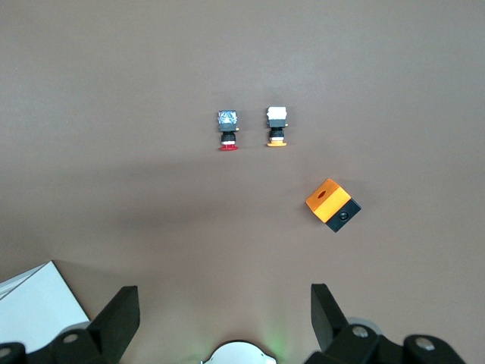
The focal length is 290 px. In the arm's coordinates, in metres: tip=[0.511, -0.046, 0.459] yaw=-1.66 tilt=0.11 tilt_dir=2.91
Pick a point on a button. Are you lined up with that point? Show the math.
Button: pixel (227, 130)
Where the gripper would land: (239, 162)
Offset right in the picture ≈ -0.022 m
Offset up in the picture ≈ 0.066 m
Picture right, in the arm's axes = (cos(yaw), sin(yaw)) = (cos(-1.66), sin(-1.66)) = (-0.089, -0.996)
Picture up, in the arm's axes = (-sin(yaw), cos(yaw)) = (0.996, -0.089)
Move = offset right · picture right + offset up · picture up = -0.022 · (-0.089, -0.996) + 0.066 · (0.996, -0.089) = (0.068, 0.016) m
Target = tip + move = (0.511, -0.046) + (0.068, 0.016) = (0.579, -0.030) m
Length of the move = √(0.068² + 0.016²) = 0.070 m
Lined up (within 0.02 m)? 0.070 ≥ 0.02, so no
